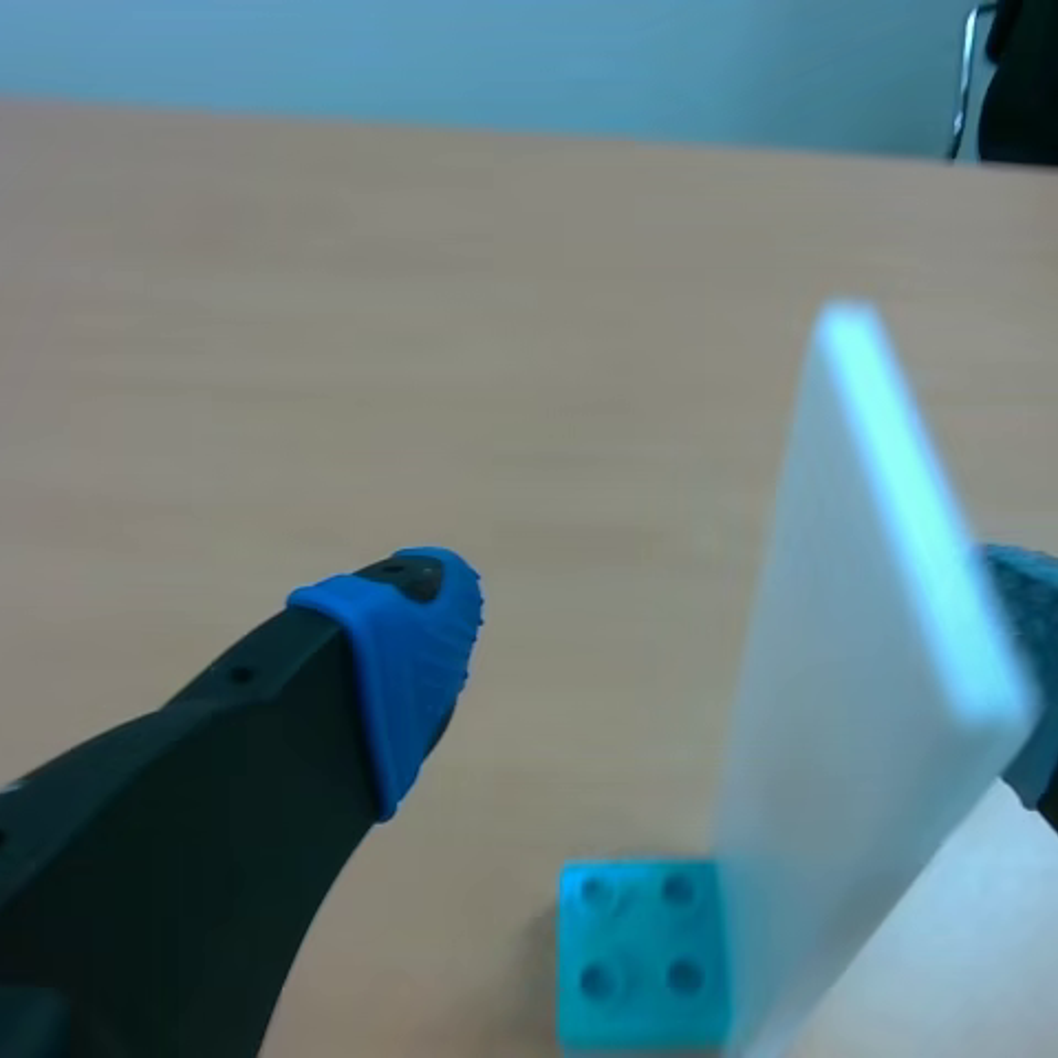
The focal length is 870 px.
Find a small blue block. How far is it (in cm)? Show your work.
Location: (642, 957)
Endpoints: (558, 955), (726, 955)
Span in pixels = 726 - 558 = 168 px
True span ≈ 3.2 cm
Depth = focal length * true span / span in pixels = 870 * 3.2 / 168 = 16.6 cm
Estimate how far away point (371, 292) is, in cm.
33.6
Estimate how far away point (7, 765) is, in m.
0.20
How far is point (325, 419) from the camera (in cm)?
28.8
